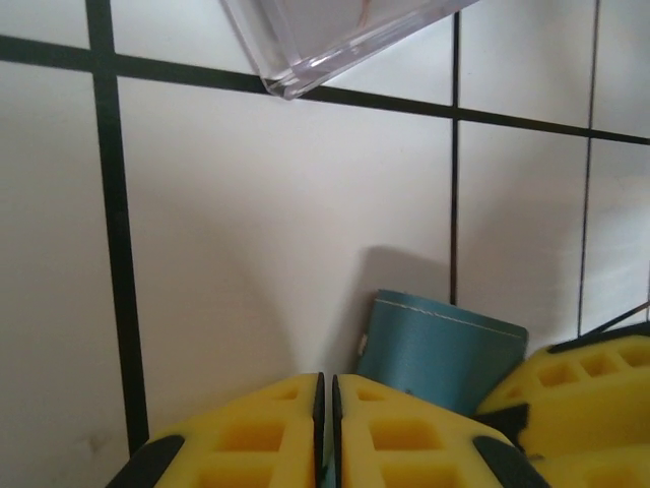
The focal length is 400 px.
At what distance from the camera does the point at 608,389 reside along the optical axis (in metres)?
0.11

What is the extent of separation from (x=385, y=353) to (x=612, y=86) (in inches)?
7.40

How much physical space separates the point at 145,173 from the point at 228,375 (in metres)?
0.05

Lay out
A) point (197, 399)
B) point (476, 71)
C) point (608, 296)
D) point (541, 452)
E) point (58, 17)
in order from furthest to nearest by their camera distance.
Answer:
point (608, 296) > point (476, 71) > point (541, 452) > point (197, 399) > point (58, 17)

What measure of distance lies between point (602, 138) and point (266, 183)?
184 millimetres

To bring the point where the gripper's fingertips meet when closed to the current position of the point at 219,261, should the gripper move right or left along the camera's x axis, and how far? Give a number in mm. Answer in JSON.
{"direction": "left", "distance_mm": 24}

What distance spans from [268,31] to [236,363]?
0.07 m

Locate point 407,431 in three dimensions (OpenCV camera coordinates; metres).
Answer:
(0.015, 0.033, 0.071)

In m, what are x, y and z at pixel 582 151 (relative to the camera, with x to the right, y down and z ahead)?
(0.119, -0.043, 0.183)

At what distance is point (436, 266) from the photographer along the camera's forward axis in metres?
0.13

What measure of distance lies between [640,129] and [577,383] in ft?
0.59

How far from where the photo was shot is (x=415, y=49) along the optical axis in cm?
11.5

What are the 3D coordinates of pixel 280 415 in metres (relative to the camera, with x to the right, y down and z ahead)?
(-0.008, 0.030, 0.072)

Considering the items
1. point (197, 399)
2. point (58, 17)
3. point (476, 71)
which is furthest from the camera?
point (476, 71)

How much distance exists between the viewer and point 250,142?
89 millimetres

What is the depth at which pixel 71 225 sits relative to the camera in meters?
0.07

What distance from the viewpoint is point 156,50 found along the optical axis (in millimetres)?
76

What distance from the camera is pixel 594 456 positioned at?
3.65 inches

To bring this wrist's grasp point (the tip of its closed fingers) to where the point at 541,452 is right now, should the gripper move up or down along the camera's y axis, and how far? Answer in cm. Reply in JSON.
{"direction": "down", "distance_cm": 2.4}

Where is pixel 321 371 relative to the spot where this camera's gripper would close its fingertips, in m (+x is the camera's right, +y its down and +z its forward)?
(-0.002, -0.001, 0.012)

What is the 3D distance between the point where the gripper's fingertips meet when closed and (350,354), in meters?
0.02

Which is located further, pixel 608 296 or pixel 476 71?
pixel 608 296

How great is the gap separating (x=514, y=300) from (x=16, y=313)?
0.16 metres

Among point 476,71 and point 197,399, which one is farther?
point 476,71

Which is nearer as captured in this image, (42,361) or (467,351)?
(42,361)

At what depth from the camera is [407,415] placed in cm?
7.1

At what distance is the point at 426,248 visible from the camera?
12.6cm
